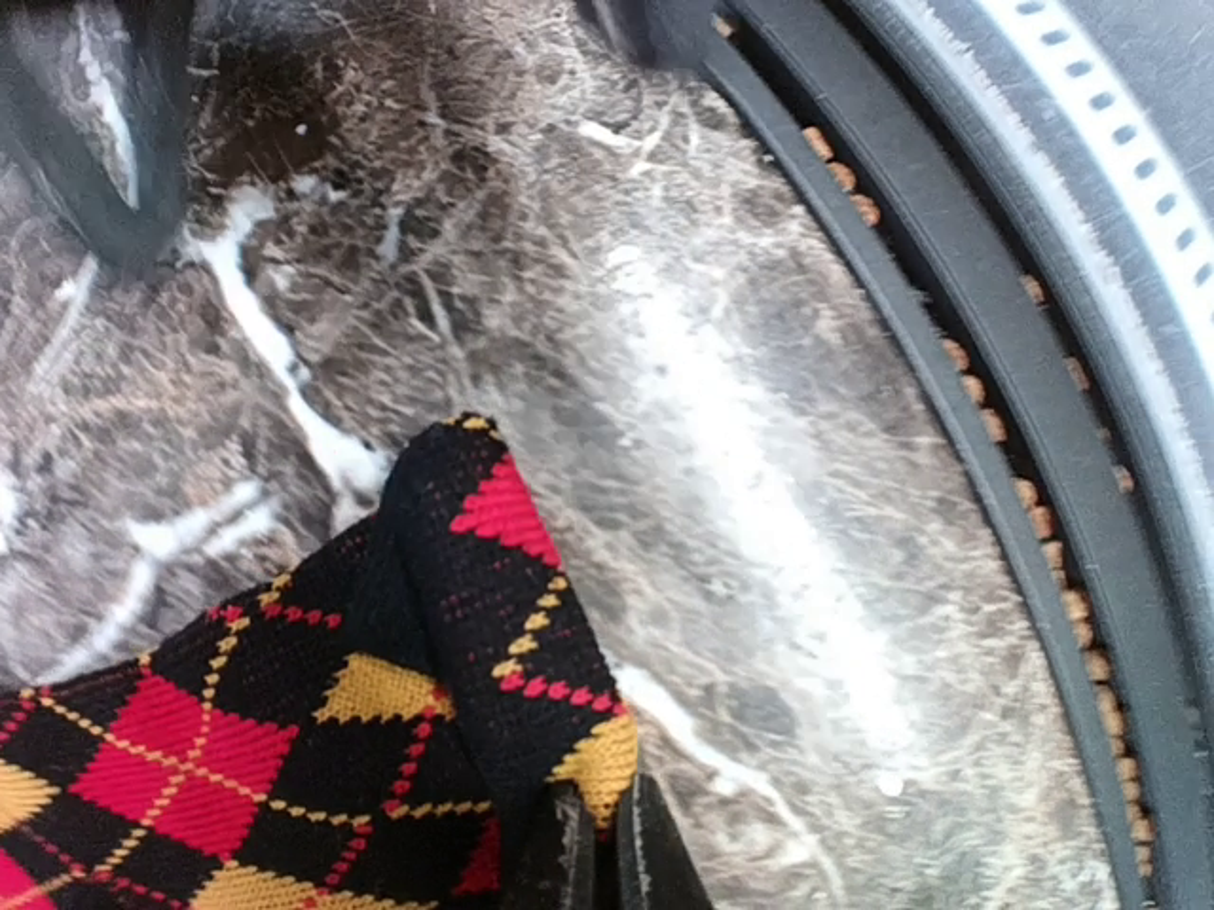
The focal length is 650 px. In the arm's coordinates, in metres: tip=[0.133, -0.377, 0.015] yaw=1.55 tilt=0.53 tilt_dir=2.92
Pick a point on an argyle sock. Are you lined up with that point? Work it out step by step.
Argyle sock: at (348, 738)
Spot straight below the gripper: (601, 785)
Gap right in the image ≈ -0.039 m
Gap up in the image ≈ 0.012 m
Image right, in the arm's axes = (cos(yaw), sin(yaw)) = (cos(1.55), sin(1.55)) = (0.021, 1.000)
Image up, in the arm's axes = (-sin(yaw), cos(yaw)) = (-1.000, 0.021)
Move = gap right · image right + gap up · image up = -0.039 · (0.021, 1.000) + 0.012 · (-1.000, 0.021) = (-0.013, -0.039) m
Goal = tip + move = (0.133, -0.377) + (-0.013, -0.039) = (0.120, -0.416) m
Distance to move = √((-0.013)² + (-0.039)²) = 0.041 m
Lined up (within 0.02 m)? 0.041 ≥ 0.02, so no
